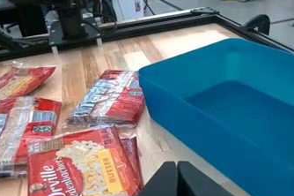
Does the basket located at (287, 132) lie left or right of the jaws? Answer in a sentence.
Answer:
In this image, the basket located at (287, 132) sits on the gripper's right.
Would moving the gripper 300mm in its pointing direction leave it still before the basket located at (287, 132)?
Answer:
No.
